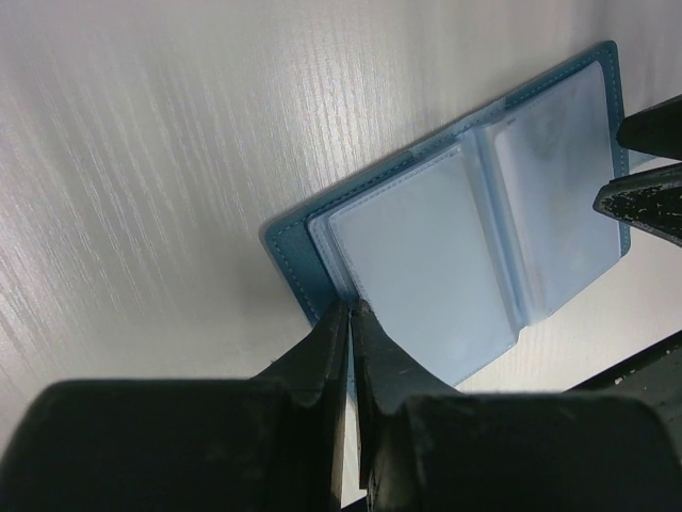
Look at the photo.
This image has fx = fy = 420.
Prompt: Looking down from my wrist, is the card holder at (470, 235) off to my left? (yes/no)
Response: No

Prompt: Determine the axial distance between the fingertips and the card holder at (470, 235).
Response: 1.1 in or so.

